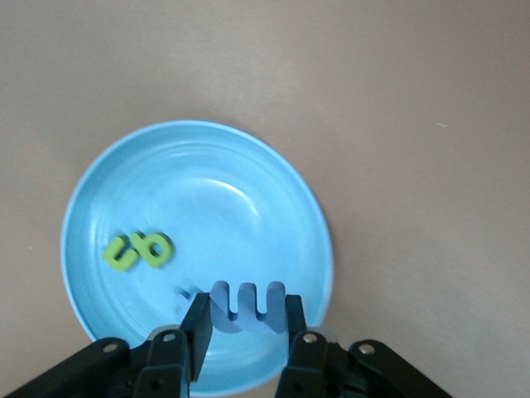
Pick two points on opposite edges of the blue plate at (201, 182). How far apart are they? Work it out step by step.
Real size ≈ 19.3 cm
Edges: (61, 244), (322, 214)
Size in pixels = sqrt((322 - 61)^2 + (244 - 214)^2) = 263 px
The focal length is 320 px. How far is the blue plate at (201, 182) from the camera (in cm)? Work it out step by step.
Distance = focal length * real size / size in pixels = 320 * 19.3 / 263 = 23.5 cm
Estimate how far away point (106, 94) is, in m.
0.250
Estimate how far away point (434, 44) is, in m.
0.218
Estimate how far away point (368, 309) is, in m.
0.240
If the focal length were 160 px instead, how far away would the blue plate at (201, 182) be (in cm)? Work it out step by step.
Distance = focal length * real size / size in pixels = 160 * 19.3 / 263 = 11.7 cm
